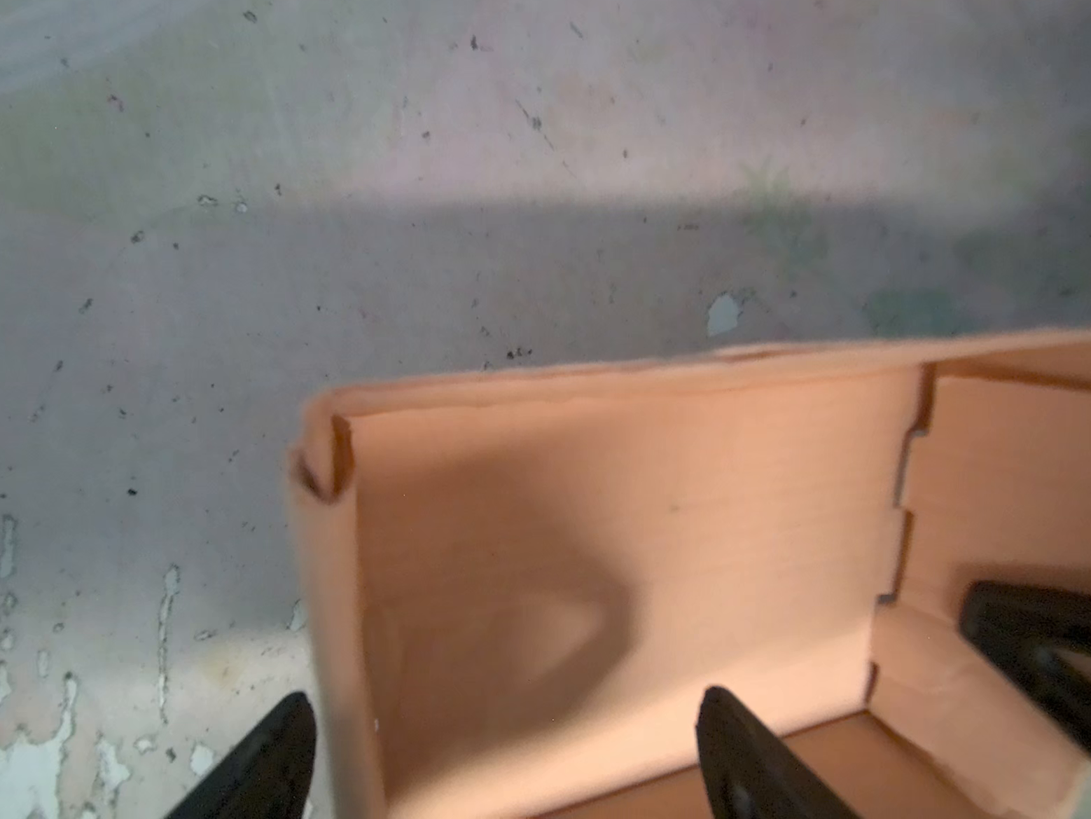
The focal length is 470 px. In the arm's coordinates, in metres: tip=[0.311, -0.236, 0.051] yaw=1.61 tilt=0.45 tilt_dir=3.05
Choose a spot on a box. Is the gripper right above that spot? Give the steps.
Box: at (578, 543)
Spot straight below the gripper: (488, 619)
Gap right in the image ≈ 0.022 m
Gap up in the image ≈ 0.026 m
Image right, in the arm's axes = (cos(yaw), sin(yaw)) = (cos(1.61), sin(1.61)) = (-0.039, 0.999)
Image up, in the arm's axes = (-sin(yaw), cos(yaw)) = (-0.999, -0.039)
Move = gap right × image right + gap up × image up = 0.022 × (-0.039, 0.999) + 0.026 × (-0.999, -0.039) = (-0.027, 0.021) m
Goal = tip + move = (0.311, -0.236) + (-0.027, 0.021) = (0.284, -0.215) m
Length of the move = √((-0.027)² + 0.021²) = 0.034 m
Lined up (within 0.02 m)? 0.034 ≥ 0.02, so no
